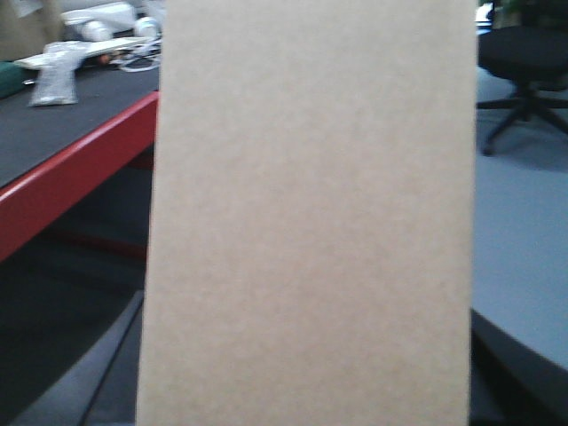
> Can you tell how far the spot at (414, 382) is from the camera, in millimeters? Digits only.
71
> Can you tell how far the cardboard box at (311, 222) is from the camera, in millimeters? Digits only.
74
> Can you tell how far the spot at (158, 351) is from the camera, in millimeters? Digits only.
73
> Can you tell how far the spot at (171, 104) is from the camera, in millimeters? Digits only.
77
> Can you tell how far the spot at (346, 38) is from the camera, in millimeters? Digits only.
75
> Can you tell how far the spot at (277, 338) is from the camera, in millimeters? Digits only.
73
